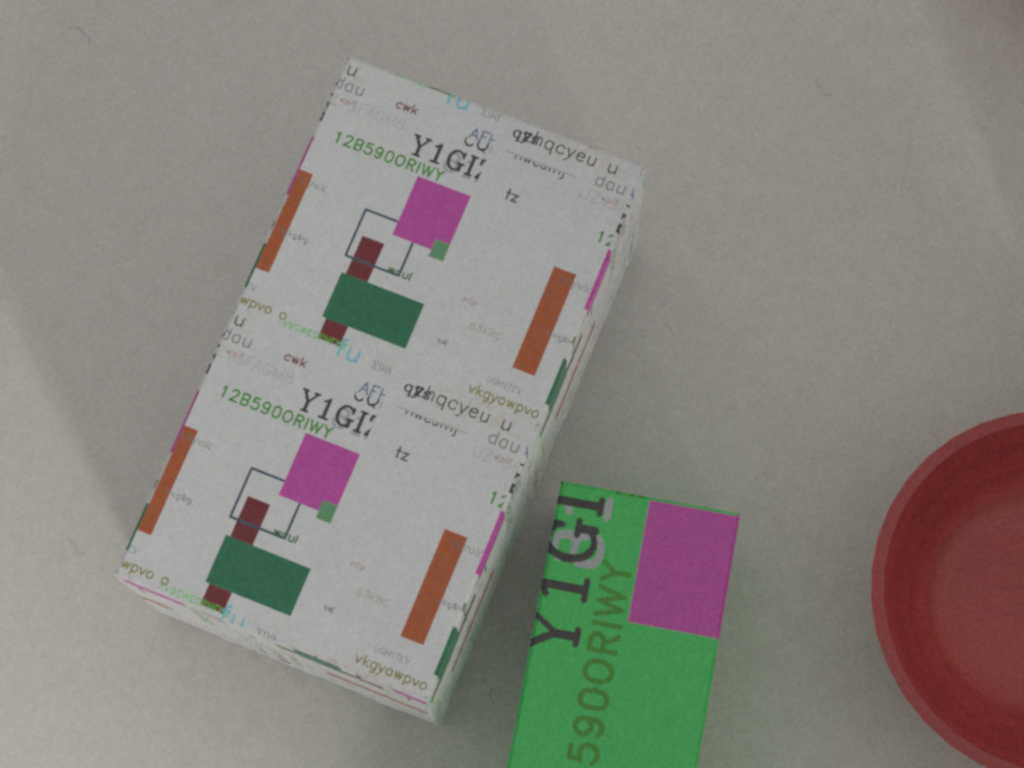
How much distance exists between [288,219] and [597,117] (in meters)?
0.105

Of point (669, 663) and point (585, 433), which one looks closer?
point (669, 663)

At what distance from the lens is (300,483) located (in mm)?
467

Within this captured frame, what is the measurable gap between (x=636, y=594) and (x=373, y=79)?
0.430 feet

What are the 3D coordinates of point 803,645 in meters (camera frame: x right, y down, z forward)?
(0.070, 0.063, 0.518)

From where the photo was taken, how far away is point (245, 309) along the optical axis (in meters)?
0.477

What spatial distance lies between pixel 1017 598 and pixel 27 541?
0.241 meters

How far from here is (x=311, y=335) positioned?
47.5cm

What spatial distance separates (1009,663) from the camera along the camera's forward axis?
51.3 centimetres

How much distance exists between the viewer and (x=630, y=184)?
1.583 ft

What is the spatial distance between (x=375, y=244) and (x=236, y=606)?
86 millimetres

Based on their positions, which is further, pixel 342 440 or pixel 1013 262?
pixel 1013 262

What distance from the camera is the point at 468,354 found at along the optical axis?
473 millimetres

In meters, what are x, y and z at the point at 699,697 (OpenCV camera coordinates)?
(0.042, 0.070, 0.479)

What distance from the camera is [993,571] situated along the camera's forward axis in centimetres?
51.8

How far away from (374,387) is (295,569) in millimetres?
43

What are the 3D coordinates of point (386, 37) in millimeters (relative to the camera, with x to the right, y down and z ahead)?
(-33, -90, 558)

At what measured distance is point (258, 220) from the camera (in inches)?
21.51

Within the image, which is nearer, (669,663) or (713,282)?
(669,663)

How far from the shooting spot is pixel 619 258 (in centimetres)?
50.8

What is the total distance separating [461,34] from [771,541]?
0.154 metres
